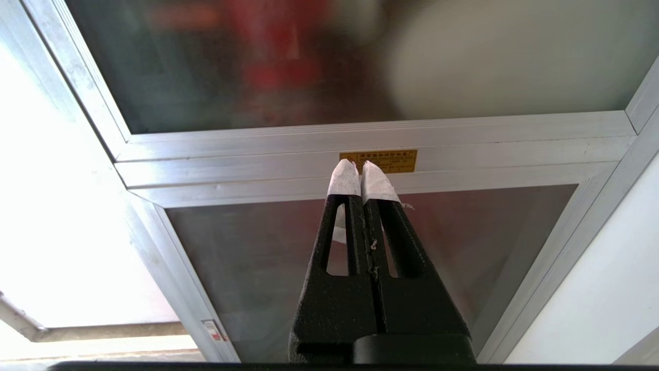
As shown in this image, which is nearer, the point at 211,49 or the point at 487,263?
the point at 211,49

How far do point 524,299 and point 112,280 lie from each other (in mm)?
974

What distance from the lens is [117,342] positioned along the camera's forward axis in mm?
1031

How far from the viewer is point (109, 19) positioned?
0.298 meters

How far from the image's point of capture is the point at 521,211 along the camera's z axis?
1.468 feet

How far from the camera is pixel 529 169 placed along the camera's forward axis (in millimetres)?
400

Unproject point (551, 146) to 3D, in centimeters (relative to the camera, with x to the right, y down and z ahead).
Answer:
(25.3, -4.6, 37.9)

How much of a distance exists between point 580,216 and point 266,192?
0.428m

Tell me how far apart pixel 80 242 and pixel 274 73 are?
73.7 cm

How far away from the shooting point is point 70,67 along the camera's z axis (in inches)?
12.59

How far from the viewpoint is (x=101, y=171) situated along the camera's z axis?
0.387 m

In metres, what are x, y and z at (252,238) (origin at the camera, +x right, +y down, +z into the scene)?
(-0.110, 0.073, 0.462)

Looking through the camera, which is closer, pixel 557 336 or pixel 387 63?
pixel 387 63

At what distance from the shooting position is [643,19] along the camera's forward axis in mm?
311

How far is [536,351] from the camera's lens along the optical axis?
2.141 ft

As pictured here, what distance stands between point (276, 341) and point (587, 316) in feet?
1.782

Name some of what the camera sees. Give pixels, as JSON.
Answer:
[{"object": "small yellow nameplate", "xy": [378, 159]}]
